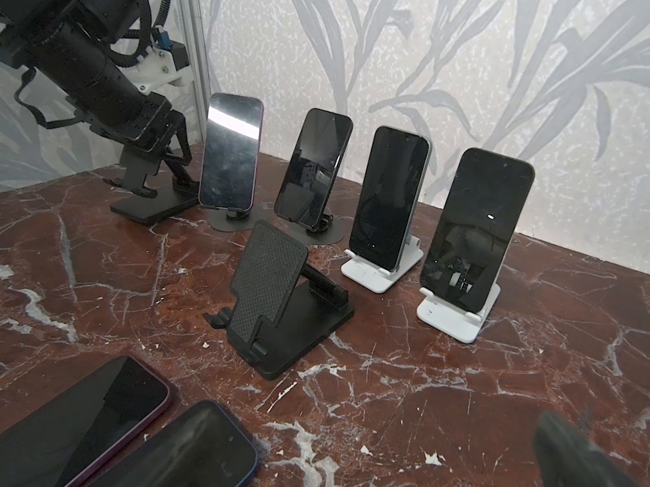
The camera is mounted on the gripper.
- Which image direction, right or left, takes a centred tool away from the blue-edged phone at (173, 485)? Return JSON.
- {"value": "right"}
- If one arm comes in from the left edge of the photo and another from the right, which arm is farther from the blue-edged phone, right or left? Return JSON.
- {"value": "right"}
